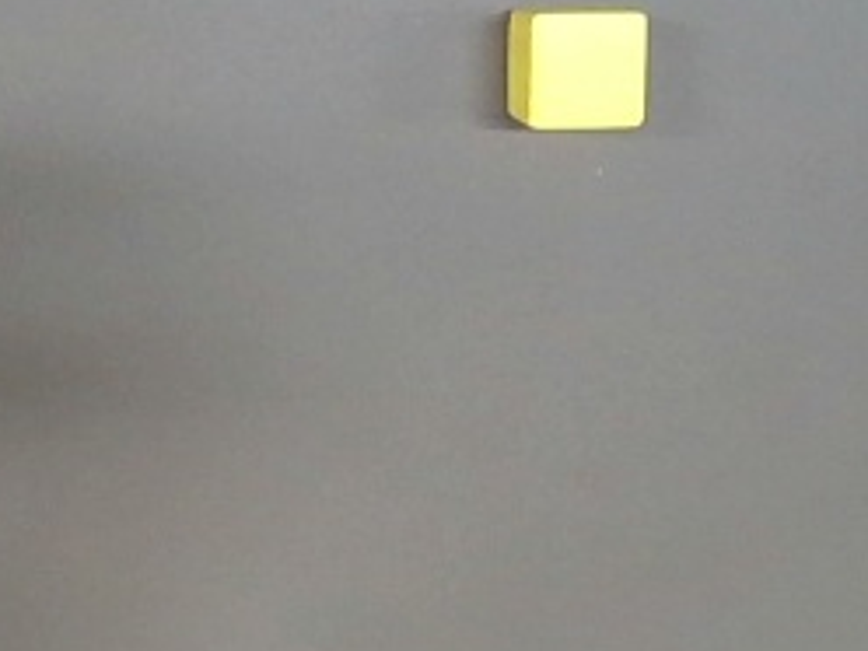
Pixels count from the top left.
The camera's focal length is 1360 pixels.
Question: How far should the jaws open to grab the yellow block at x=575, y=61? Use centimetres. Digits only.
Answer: 5.8

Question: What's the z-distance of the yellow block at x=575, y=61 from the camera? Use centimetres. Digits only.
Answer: 58.5

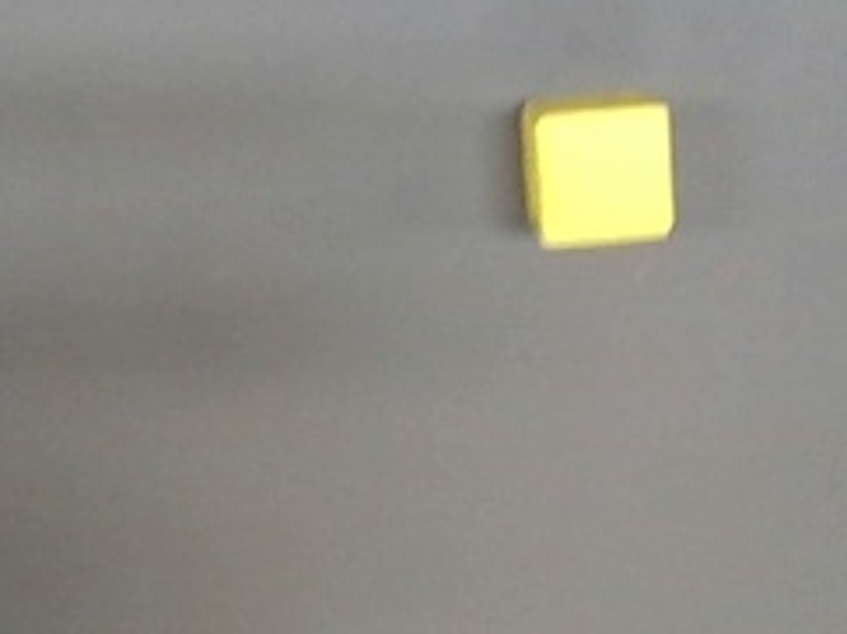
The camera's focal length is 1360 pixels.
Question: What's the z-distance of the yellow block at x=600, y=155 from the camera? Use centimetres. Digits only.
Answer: 51.4

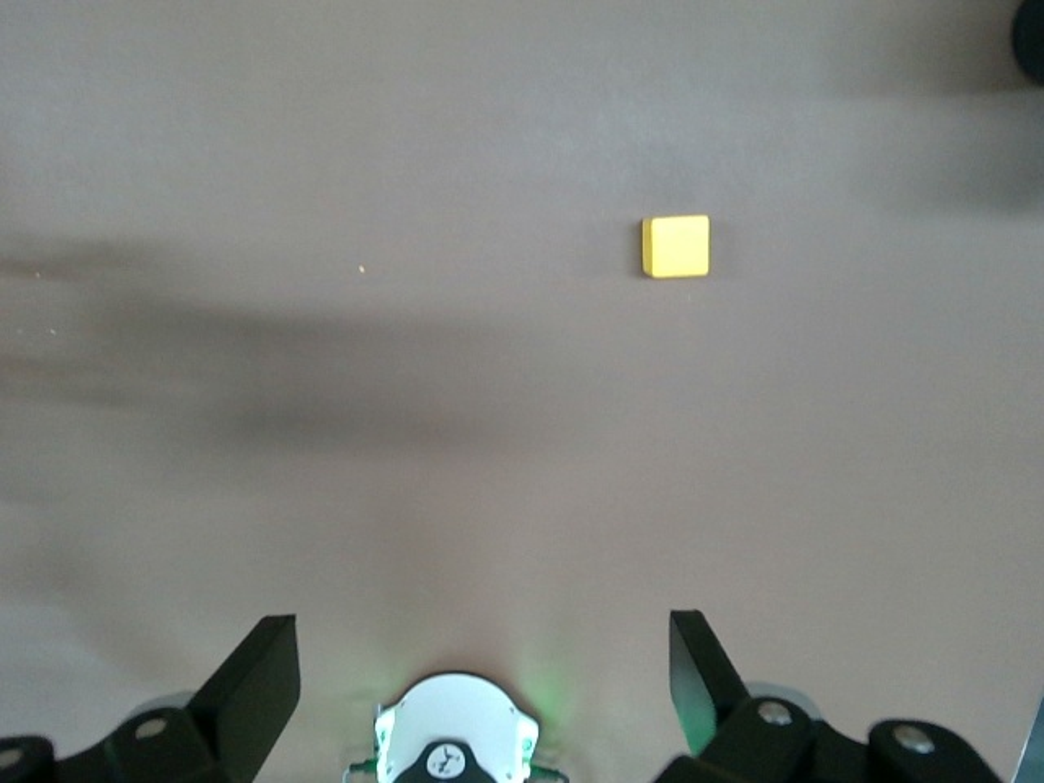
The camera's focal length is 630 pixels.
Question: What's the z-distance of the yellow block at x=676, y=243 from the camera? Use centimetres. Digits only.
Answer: 55.2

